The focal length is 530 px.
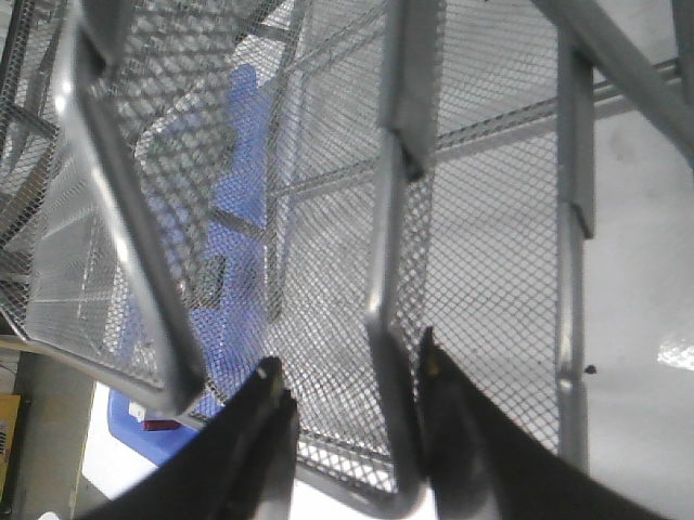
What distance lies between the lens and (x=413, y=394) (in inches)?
3.86

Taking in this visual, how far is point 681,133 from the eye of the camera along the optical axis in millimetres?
158

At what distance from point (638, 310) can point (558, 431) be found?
7.7 cm

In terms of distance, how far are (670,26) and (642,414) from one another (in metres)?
0.138

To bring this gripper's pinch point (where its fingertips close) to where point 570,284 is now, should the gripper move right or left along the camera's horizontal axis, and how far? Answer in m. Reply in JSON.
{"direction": "right", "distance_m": 0.054}

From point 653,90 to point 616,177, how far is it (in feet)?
0.209

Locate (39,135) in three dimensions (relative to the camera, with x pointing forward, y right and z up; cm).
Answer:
(29.4, -16.6, 6.1)

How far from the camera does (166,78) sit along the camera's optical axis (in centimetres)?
15.8

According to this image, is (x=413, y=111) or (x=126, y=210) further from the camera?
(x=413, y=111)

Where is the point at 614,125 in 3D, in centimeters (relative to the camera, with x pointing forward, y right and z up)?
(21.0, 10.6, 4.8)

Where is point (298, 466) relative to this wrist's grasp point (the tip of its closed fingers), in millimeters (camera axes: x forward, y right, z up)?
(45, -16, -34)

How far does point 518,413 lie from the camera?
0.216 m

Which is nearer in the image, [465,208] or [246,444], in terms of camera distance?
[246,444]

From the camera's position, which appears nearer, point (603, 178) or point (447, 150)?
point (603, 178)

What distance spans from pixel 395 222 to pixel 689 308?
0.135 m

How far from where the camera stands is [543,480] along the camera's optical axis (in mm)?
68

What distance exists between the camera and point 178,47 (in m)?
0.153

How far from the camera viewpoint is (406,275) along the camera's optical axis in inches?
3.96

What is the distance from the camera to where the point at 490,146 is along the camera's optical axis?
0.822 feet

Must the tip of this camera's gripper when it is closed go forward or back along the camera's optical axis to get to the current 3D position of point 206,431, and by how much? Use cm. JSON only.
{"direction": "back", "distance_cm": 3.3}

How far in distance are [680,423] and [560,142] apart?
0.337 feet

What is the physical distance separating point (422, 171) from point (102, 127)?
56mm

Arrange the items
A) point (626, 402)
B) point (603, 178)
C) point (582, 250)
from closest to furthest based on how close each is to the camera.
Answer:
point (582, 250) → point (626, 402) → point (603, 178)

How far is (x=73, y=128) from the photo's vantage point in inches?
2.73

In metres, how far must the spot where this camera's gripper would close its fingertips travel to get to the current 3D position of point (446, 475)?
0.036

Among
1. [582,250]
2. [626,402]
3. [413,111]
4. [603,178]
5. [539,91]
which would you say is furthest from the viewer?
[539,91]

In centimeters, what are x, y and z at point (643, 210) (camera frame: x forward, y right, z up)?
(19.5, 10.9, 1.3)
